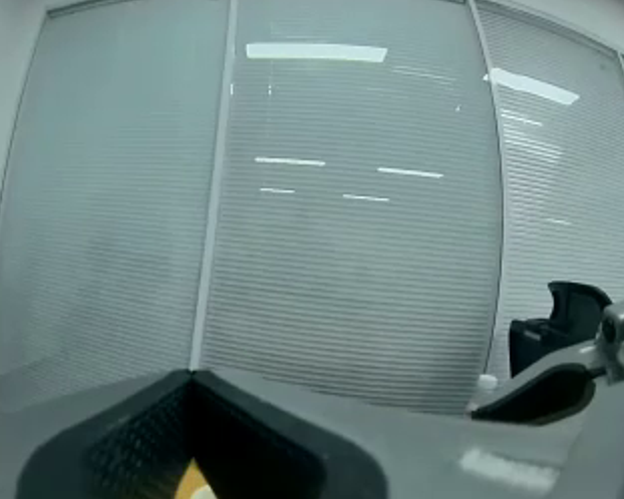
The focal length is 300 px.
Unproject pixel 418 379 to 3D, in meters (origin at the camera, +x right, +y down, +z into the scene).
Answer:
(0.390, 0.449, 1.095)

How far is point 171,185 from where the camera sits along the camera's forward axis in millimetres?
967

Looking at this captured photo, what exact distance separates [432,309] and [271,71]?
3.322ft

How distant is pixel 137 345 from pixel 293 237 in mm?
683

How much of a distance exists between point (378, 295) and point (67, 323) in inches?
45.66

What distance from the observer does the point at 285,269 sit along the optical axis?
3.368 feet

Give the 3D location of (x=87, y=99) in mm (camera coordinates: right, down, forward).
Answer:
(-877, -637, 910)

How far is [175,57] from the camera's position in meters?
0.970

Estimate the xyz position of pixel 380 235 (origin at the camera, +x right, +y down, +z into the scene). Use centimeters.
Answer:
(22.8, -4.5, 107.3)

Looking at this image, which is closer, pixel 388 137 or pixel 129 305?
pixel 129 305

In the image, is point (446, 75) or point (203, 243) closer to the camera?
point (203, 243)

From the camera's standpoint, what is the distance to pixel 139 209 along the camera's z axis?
0.949m

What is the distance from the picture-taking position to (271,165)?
1021 millimetres

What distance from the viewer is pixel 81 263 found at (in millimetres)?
910

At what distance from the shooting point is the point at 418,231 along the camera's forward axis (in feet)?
3.586

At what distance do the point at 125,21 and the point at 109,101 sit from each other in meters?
0.423

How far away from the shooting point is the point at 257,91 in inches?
40.03

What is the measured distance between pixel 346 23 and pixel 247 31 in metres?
0.391

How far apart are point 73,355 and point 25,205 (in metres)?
0.691

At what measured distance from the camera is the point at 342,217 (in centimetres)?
105.4

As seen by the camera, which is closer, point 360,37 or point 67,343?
point 67,343
